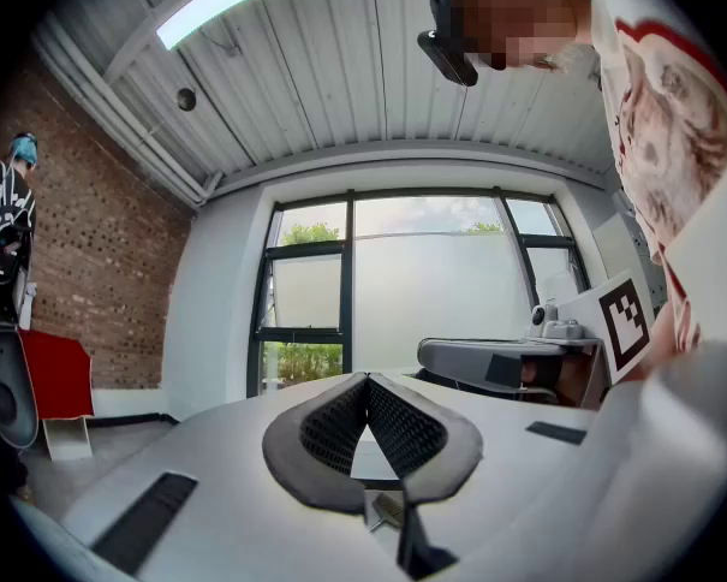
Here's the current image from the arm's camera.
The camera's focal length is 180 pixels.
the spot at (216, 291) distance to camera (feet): 4.5
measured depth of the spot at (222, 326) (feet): 4.2
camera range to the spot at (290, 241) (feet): 5.9
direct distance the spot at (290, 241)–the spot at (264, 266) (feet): 1.2
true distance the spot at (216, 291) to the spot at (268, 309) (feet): 1.7
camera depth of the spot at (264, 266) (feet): 5.5
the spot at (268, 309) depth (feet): 5.4
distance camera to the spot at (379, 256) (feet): 5.3
